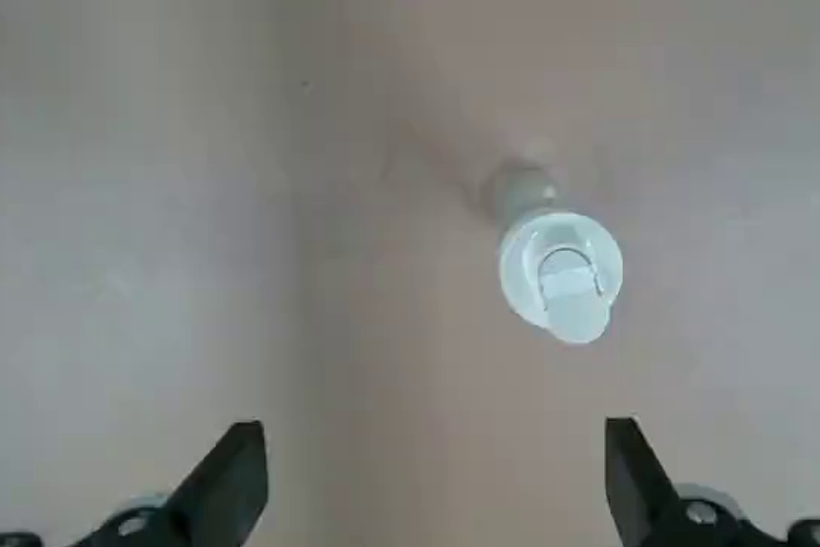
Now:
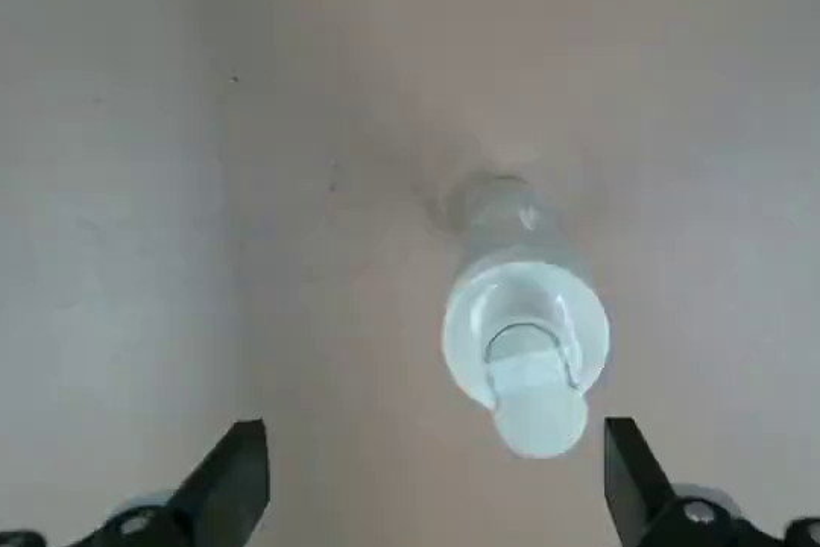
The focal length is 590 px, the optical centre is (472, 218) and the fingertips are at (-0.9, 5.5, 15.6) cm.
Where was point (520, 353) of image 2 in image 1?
[562, 269]
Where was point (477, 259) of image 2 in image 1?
[519, 217]
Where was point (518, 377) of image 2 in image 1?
[561, 286]
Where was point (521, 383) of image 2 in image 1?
[564, 291]
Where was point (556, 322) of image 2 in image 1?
[587, 251]
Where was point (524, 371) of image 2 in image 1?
[566, 282]
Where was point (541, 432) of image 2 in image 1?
[578, 325]
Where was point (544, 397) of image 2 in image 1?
[580, 302]
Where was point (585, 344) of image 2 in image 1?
[606, 271]
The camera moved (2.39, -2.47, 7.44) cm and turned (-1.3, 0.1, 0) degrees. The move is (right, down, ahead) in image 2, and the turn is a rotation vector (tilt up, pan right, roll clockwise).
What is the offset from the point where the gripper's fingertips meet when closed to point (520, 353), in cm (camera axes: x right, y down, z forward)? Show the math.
Same point in image 1: (562, 269)
Lens distortion: small
Without the rotation = (562, 269) rotated by (1.3, -0.1, 0) degrees = (561, 256)
Disparity in y = 256 - 353 = -97 px
Pixels from centre = 256 - 218 = 38 px
Depth = (focal length * move down - pixels from centre * move ahead) / disparity = (590 * (-2.47) - 38 * 7.44) / (-97) = (-1457.3 - 282.72) / (-97) = -1740.02 / (-97) = 17.9 cm
Right of the camera = (x - centre x) * depth / focal length = (520 - 472) * 17.9 / 590 = 1.5 cm
Down from the camera = (y - centre y) * depth / focal length = (353 - 218) * 17.9 / 590 = 4.1 cm
From the fingertips = (right, down, depth) - fingertips = (1.5, 4.1, 17.9) - (-0.9, 5.5, 15.6) = (2.4, -1.4, 2.3) cm
If I closed now, would that point be between the fingertips? no
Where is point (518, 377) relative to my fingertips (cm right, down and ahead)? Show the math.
Same point in image 1: (561, 286)
Lens distortion: small
Without the rotation = (561, 286) rotated by (1.3, -0.1, 0) degrees = (560, 272)
Disparity in y = 272 - 377 = -105 px
Pixels from centre = 272 - 218 = 54 px
Depth = (focal length * move down - pixels from centre * move ahead) / disparity = (590 * (-2.47) - 54 * 7.44) / (-105) = (-1457.3 - 401.76) / (-105) = -1859.06 / (-105) = 17.7 cm
Right of the camera = (x - centre x) * depth / focal length = (518 - 472) * 17.7 / 590 = 1.4 cm
Down from the camera = (y - centre y) * depth / focal length = (377 - 218) * 17.7 / 590 = 4.8 cm
From the fingertips = (right, down, depth) - fingertips = (1.4, 4.8, 17.7) - (-0.9, 5.5, 15.6) = (2.3, -0.7, 2.1) cm
If I closed now, would that point be between the fingertips? no
